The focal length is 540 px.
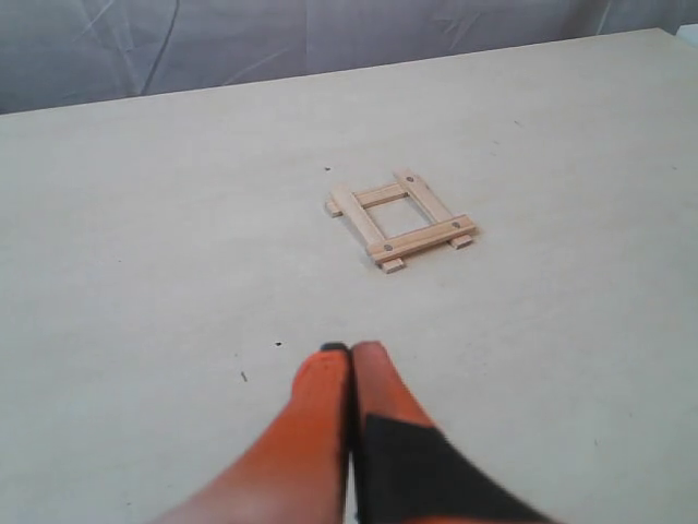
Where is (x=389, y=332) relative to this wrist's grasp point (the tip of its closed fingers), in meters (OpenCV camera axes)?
(0.032, 0.044, 0.308)

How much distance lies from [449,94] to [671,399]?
45.4cm

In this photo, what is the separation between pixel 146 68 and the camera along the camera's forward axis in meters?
0.778

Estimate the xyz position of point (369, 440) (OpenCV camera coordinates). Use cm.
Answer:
(0.3, 3.1, 8.2)

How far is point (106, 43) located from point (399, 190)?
475mm

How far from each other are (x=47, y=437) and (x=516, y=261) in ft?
1.289

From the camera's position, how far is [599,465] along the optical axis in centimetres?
36.6

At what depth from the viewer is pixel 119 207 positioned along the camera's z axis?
50.5cm

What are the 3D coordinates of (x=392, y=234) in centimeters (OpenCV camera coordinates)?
(4.2, -0.3, 50.9)

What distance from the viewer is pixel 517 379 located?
40.7cm

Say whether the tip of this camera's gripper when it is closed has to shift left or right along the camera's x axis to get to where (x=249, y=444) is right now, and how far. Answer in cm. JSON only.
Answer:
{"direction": "left", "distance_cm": 6.6}

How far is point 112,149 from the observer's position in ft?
1.870

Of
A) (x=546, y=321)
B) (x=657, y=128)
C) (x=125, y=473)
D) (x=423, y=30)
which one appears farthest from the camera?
(x=423, y=30)

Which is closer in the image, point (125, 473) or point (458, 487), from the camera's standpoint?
point (458, 487)

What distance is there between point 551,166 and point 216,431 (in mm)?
458

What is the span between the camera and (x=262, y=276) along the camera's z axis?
1.505 feet

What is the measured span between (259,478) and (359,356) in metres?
0.044

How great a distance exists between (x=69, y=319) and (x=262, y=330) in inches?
5.74

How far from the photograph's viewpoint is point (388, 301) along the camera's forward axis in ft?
1.478

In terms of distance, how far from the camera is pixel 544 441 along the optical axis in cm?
37.5

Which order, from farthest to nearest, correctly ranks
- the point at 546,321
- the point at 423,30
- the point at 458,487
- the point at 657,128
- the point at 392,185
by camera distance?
the point at 423,30, the point at 657,128, the point at 392,185, the point at 546,321, the point at 458,487

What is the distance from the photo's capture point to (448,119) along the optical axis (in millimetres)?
672

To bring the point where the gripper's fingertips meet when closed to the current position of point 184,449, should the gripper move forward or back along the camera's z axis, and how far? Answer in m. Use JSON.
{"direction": "forward", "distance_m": 0.230}

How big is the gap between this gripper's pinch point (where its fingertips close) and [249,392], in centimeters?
28.2

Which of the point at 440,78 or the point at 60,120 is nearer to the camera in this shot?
the point at 60,120

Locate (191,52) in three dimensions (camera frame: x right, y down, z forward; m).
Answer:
(-0.226, -0.267, 0.783)
